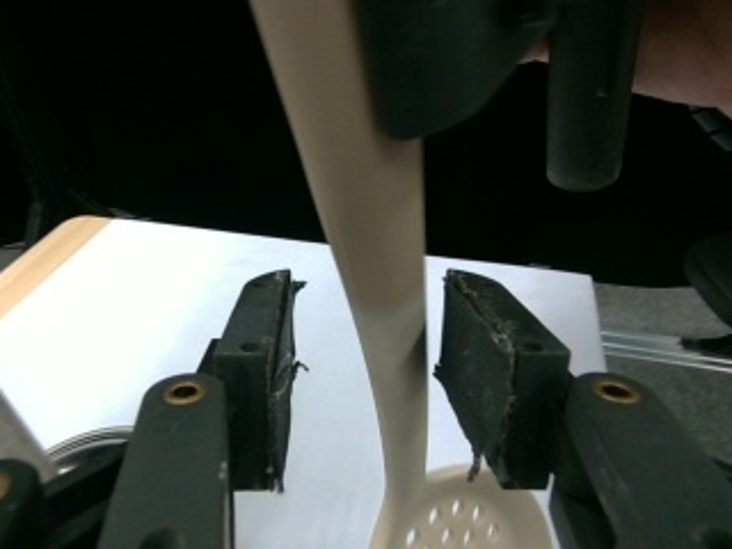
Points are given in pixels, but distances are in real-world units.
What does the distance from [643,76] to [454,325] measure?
5.20 inches

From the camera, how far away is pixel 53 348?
39.2 cm

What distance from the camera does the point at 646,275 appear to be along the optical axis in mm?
1202

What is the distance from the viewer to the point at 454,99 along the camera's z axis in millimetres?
72

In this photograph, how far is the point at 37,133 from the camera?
1.173 metres

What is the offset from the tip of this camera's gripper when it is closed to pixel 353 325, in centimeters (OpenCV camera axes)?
(-1.2, 3.5, 29.8)

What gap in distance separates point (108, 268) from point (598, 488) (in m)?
0.502

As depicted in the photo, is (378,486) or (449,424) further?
(449,424)

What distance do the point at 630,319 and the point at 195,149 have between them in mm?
1138

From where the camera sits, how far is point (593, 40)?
0.136m

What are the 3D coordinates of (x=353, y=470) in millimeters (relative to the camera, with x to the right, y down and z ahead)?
(-8, 124, 315)

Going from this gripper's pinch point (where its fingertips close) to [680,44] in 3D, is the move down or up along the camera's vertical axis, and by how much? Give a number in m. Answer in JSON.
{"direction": "up", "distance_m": 0.082}

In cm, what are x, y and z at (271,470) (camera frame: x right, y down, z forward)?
(-1.5, 3.1, 7.7)

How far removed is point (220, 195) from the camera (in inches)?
51.39

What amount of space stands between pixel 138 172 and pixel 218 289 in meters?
1.028

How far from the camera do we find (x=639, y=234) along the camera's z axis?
112.2cm

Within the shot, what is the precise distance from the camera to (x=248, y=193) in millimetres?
1279

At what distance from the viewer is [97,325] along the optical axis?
41.3cm

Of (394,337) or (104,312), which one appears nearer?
(394,337)

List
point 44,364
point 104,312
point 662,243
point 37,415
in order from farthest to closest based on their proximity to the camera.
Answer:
point 662,243 > point 104,312 > point 44,364 > point 37,415

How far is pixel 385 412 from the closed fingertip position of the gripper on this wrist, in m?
0.031

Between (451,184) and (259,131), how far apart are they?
1.524 ft

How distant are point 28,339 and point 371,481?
313mm

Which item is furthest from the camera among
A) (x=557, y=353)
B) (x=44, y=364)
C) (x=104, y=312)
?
(x=104, y=312)

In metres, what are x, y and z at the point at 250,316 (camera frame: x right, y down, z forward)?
(-0.020, 0.007, 0.087)

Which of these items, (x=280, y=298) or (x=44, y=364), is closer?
(x=280, y=298)

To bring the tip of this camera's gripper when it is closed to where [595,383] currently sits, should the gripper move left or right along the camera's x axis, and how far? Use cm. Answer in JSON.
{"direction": "right", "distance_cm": 3.3}
